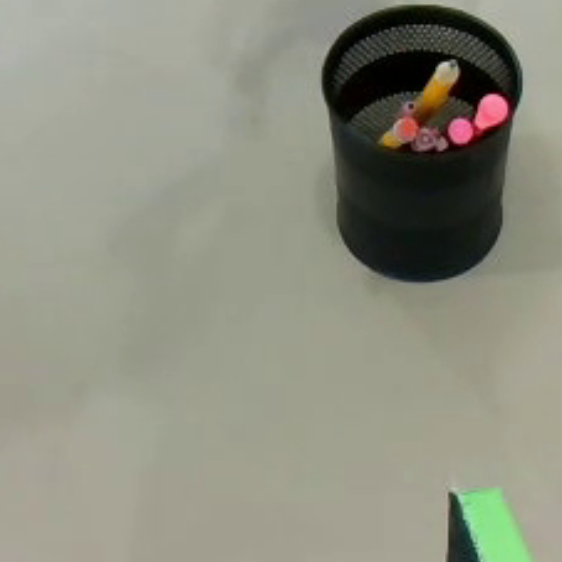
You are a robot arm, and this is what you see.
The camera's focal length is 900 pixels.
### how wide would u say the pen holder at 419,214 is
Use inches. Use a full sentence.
A gripper closing on the pen holder at 419,214 needs an opening of about 2.8 in.

